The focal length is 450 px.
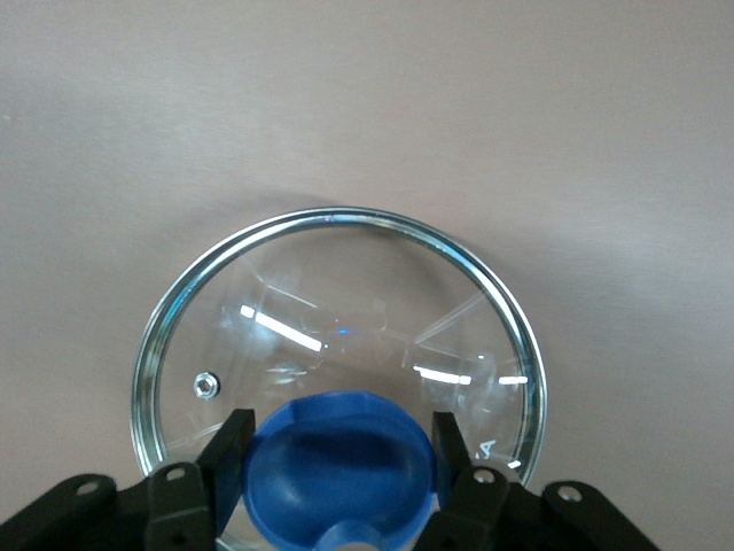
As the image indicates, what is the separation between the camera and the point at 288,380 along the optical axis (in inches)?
8.60

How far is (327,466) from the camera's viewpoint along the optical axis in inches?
5.52

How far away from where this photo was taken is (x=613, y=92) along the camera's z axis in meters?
0.211

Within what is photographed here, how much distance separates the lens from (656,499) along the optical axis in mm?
247

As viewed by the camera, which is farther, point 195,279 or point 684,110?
point 684,110

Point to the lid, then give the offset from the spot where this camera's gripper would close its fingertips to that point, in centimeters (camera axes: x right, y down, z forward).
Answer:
(344,297), offset (-0.2, -5.4, 4.5)

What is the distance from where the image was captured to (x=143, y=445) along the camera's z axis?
0.598 feet

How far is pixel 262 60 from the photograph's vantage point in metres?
0.211

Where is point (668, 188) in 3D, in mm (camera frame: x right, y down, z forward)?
(148, -45, 219)

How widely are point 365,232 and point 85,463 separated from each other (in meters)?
0.205

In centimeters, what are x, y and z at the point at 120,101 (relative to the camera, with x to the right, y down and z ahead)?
(-12.1, -8.7, 21.4)

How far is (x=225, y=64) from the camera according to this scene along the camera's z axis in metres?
0.211

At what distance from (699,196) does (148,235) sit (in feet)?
0.909

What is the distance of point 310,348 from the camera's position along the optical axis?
0.215 metres

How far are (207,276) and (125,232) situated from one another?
0.249 ft

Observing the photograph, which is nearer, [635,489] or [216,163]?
[216,163]

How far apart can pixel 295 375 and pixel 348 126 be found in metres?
0.124
